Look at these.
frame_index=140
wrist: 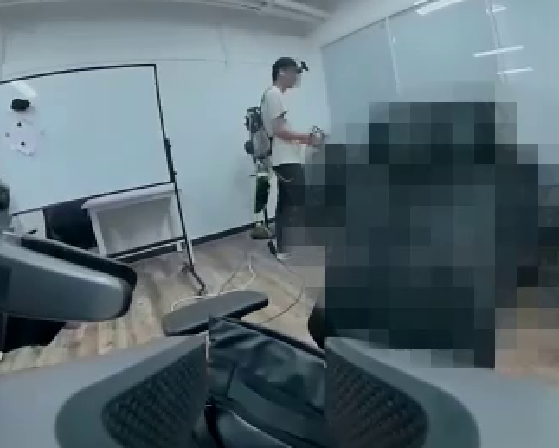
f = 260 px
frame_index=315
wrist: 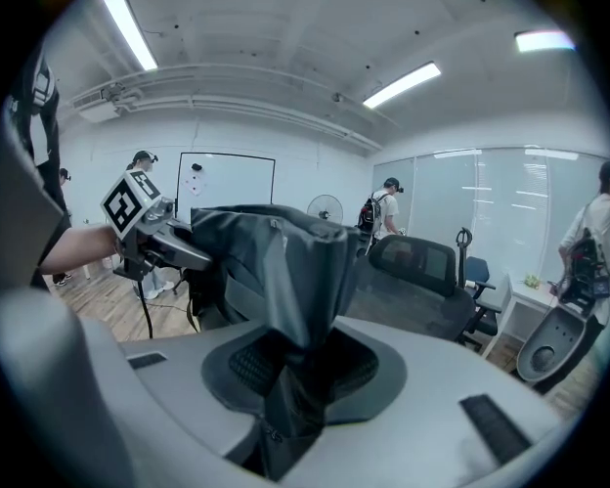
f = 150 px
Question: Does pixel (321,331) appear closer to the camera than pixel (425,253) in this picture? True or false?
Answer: True.

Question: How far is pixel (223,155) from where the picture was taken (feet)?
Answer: 5.0

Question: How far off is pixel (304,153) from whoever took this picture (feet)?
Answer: 9.3

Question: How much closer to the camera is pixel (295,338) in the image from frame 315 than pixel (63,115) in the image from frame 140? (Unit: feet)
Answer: 4.2

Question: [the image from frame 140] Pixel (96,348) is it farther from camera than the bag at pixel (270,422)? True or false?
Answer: True.

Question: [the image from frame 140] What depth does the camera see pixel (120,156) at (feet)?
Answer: 5.3

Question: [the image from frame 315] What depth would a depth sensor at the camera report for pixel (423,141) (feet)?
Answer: 6.5

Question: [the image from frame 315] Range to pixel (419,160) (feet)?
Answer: 7.1

